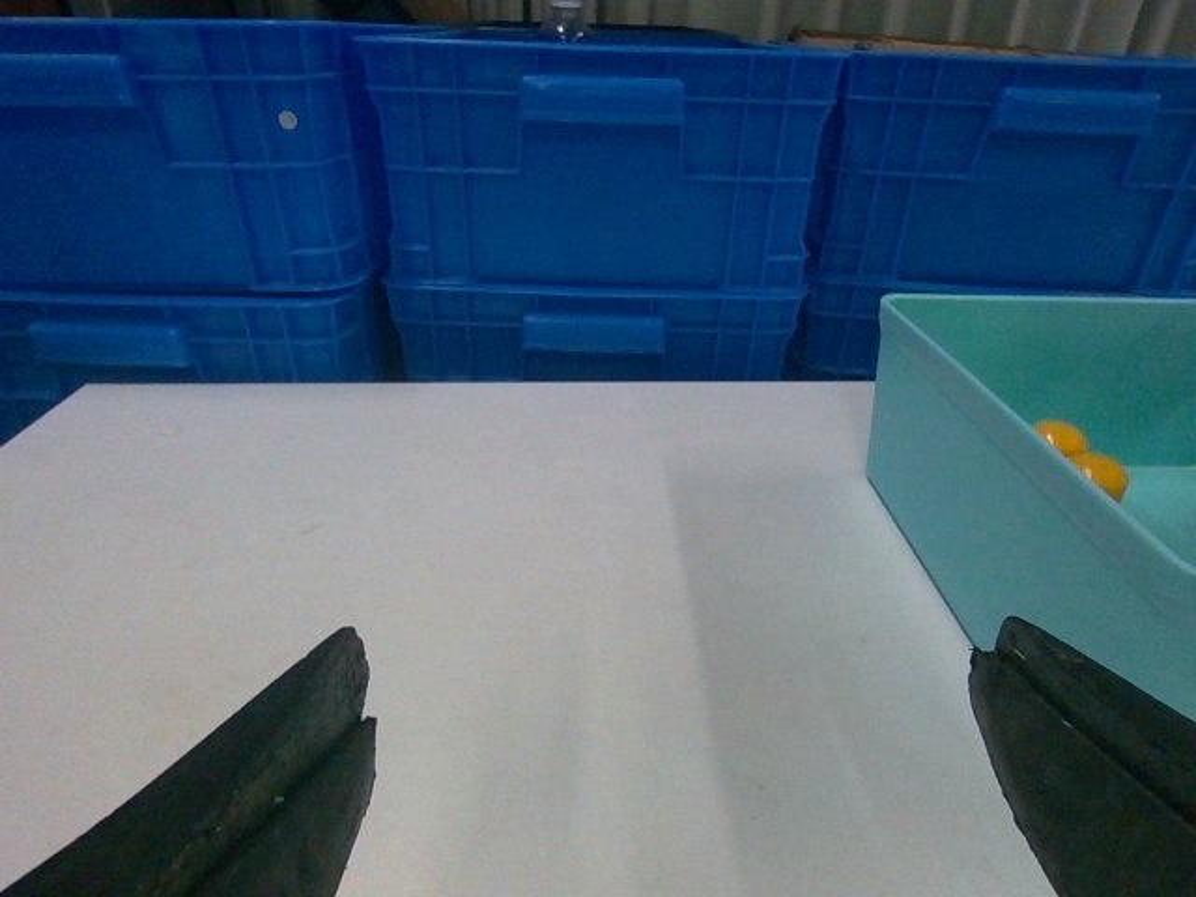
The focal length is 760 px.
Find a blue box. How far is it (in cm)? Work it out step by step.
Location: (621, 159)
Endpoints: (386, 152), (814, 163)
Apparent size = √((814 - 386)² + (163 - 152)²) = 428 px
Real size ≈ 28.3 cm
Depth = focal length × real size / apparent size = 760 × 28.3 / 428 = 50.3 cm
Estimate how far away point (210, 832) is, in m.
0.067
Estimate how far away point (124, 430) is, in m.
0.453
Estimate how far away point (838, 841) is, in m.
0.237
